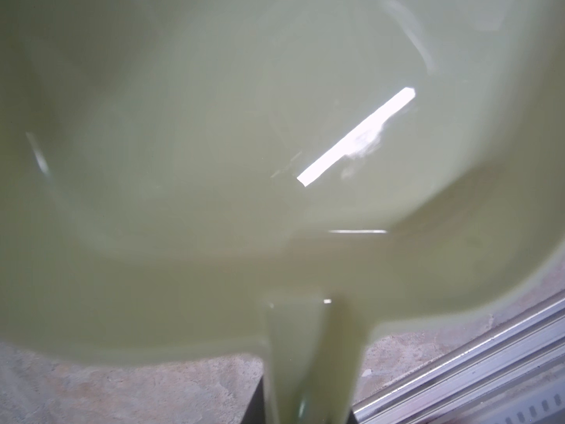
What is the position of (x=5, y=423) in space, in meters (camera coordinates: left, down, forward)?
(0.185, 0.131, 0.170)

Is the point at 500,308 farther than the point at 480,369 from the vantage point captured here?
No

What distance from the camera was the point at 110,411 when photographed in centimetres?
17.5

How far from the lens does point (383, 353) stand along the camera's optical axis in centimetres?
17.9

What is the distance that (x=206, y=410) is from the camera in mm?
183

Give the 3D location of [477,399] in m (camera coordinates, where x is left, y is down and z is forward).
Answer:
(-0.166, 0.148, 0.202)

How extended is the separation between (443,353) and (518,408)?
0.111 metres

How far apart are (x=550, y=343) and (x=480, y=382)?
60mm

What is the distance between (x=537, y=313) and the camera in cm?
17.8

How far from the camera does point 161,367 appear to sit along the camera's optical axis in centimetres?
16.2

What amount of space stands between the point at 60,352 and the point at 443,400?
0.881ft

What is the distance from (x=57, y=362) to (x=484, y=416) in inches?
13.00

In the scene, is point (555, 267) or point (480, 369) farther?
point (480, 369)

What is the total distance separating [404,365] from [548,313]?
0.111 meters

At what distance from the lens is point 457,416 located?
0.207 metres

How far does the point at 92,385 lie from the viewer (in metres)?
0.166

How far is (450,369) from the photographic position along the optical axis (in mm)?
189

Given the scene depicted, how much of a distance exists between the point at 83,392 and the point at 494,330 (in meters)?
0.289

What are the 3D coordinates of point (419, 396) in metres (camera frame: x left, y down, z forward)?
(-0.111, 0.139, 0.195)

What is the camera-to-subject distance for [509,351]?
18.8 cm
